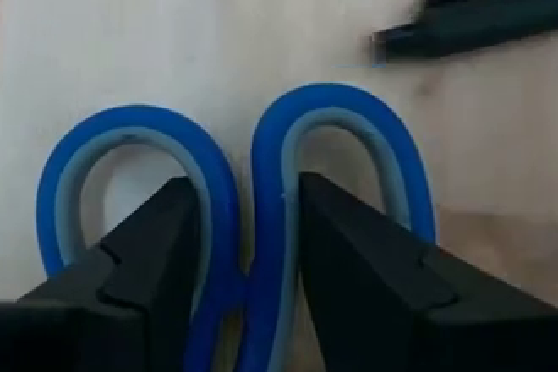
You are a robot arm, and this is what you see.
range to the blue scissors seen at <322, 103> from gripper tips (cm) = 2.5
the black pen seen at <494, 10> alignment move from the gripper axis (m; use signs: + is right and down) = 0.049, -0.036
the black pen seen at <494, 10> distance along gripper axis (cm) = 1.3
